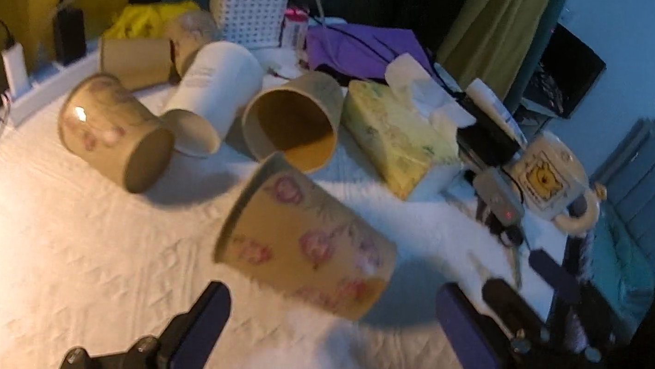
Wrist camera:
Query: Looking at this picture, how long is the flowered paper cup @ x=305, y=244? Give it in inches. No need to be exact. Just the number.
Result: 3
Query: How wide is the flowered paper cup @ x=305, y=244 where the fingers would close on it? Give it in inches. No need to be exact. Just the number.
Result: 2
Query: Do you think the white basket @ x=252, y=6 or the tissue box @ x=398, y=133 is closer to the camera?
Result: tissue box
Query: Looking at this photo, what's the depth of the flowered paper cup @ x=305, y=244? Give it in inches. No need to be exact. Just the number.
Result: 5
